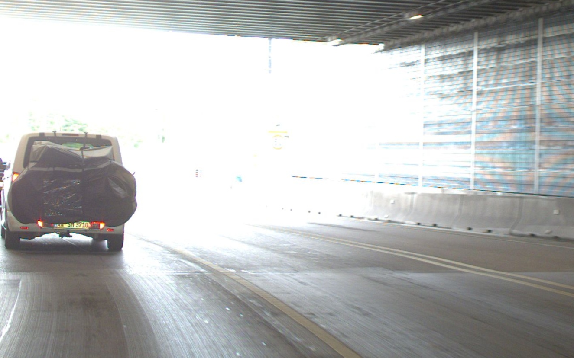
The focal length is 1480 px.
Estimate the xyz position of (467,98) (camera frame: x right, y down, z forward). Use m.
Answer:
(4.77, -2.11, 39.24)

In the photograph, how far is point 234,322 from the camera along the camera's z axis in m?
13.4

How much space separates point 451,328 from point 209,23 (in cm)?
3009

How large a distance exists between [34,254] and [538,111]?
1628cm

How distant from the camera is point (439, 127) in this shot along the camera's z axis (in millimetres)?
41308

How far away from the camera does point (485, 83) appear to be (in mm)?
37859

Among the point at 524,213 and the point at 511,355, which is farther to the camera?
the point at 524,213

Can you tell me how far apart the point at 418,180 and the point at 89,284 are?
2656cm

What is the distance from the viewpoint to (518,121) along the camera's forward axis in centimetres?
3570

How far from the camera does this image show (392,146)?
45442 mm

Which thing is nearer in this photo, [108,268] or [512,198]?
[108,268]

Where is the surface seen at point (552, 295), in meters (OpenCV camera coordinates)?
(2.89, 1.26, 16.24)

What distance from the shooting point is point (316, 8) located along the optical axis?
122 feet

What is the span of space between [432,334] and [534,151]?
74.8 ft

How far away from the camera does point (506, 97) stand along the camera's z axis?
120 ft

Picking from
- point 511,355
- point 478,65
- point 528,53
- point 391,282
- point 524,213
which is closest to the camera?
point 511,355

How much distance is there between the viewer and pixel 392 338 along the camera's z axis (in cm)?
1221

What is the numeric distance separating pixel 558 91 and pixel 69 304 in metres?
20.7

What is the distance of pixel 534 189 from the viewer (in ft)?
113

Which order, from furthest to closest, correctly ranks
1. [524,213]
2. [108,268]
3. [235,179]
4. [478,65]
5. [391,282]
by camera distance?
[235,179] → [478,65] → [524,213] → [108,268] → [391,282]

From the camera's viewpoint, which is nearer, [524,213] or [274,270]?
[274,270]

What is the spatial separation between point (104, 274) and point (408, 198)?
70.9ft

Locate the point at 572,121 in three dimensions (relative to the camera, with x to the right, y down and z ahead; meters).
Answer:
(6.27, -1.26, 32.67)
